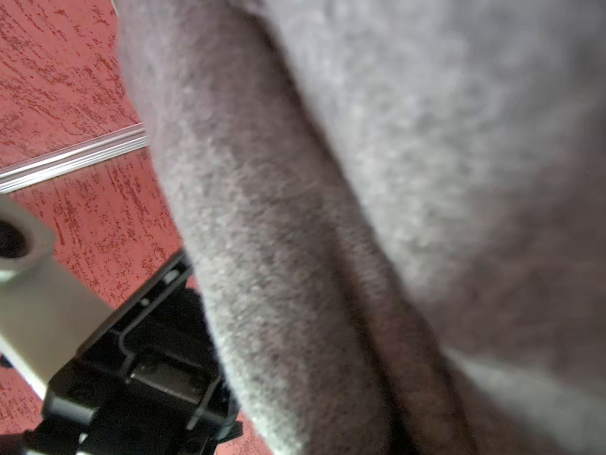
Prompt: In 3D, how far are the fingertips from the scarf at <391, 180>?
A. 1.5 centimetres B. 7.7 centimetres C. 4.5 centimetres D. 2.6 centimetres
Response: B. 7.7 centimetres

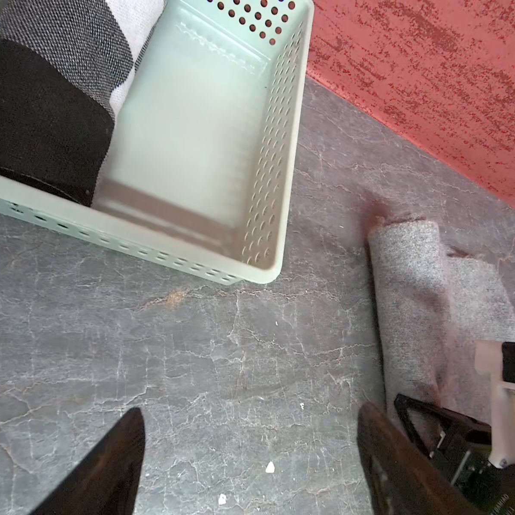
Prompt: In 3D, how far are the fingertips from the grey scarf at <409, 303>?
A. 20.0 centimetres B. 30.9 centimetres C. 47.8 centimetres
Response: B. 30.9 centimetres

